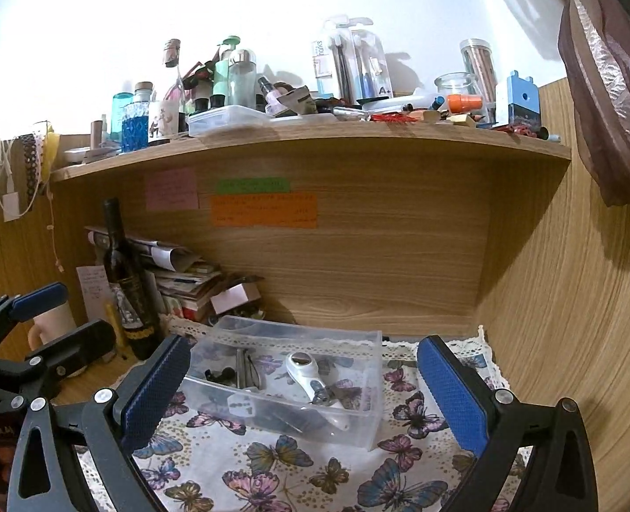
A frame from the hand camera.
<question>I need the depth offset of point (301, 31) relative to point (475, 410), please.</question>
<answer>32.1 cm</answer>
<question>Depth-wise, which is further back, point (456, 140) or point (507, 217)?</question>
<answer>Point (507, 217)</answer>
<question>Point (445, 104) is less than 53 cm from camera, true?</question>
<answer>Yep</answer>
